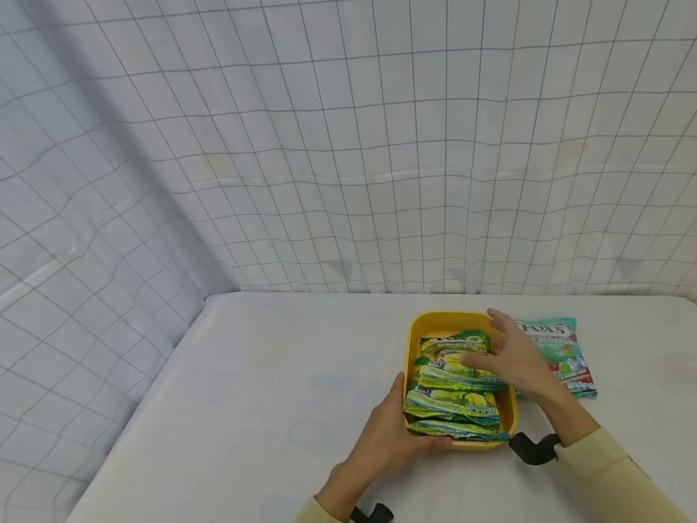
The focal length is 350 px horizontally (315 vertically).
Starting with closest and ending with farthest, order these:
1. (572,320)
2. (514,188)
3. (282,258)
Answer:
1. (514,188)
2. (572,320)
3. (282,258)

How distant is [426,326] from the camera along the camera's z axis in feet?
2.05

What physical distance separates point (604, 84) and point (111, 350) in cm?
85.5

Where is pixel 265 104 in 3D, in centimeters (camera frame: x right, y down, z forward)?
(-11.6, -25.0, 52.5)

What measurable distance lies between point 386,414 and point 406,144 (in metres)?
0.43

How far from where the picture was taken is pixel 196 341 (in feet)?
2.45

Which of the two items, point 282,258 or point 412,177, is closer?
point 412,177

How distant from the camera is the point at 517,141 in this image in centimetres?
47.8

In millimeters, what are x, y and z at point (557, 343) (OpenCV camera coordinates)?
(356, 156, 546)

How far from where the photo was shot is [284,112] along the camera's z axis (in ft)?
1.72

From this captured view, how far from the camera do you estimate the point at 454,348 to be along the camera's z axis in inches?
22.21

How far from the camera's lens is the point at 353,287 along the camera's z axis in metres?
0.77

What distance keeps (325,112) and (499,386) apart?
0.51m

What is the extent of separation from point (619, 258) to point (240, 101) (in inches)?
28.27

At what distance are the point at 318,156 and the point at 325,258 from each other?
0.24 m

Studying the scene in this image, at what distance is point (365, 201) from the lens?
1.978 feet

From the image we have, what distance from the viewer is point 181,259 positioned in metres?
0.76

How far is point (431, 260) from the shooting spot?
68.5 centimetres

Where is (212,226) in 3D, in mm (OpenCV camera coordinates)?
(-252, -73, 709)

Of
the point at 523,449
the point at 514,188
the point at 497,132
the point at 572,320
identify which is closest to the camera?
the point at 523,449

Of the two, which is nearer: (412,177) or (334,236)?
(412,177)

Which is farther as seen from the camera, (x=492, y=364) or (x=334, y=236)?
(x=334, y=236)

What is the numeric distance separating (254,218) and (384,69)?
0.37 metres
